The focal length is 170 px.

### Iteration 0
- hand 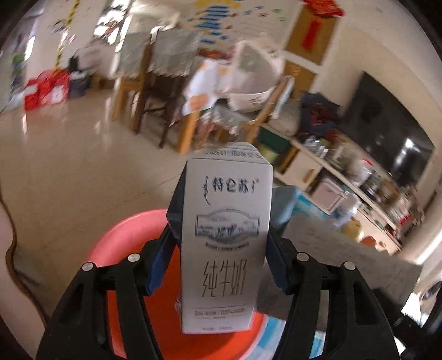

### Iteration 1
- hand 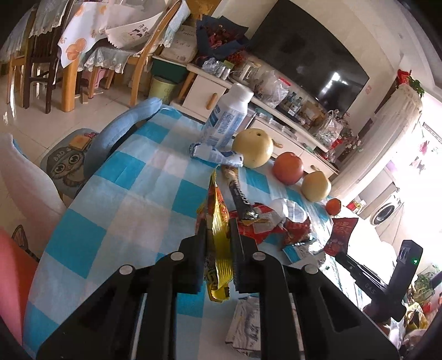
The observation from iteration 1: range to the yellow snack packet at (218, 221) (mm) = 110
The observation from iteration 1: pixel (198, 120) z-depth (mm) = 1288

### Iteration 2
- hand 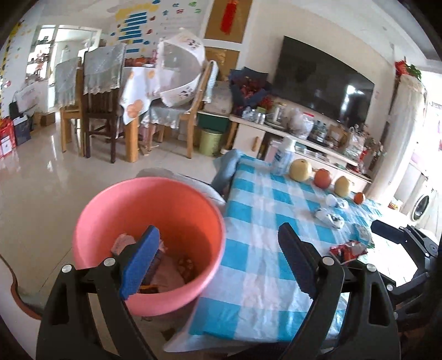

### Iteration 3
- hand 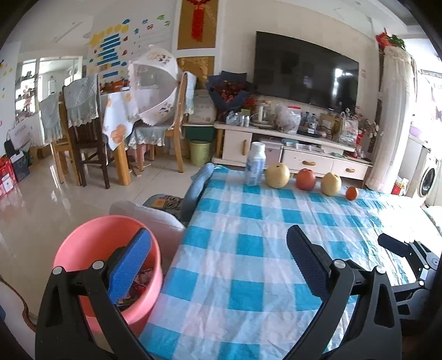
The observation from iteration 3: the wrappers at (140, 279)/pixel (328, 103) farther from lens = pixel (328, 103)
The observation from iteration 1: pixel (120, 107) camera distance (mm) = 1048
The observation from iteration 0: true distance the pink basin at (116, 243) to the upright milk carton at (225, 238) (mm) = 164
